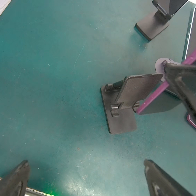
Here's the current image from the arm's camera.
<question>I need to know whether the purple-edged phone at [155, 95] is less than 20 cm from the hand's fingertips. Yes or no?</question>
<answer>Yes</answer>
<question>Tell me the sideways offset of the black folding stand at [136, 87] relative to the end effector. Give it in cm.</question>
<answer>Around 8.7 cm to the right.</answer>
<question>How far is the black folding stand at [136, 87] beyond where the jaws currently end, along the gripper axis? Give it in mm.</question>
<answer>Approx. 125 mm.</answer>
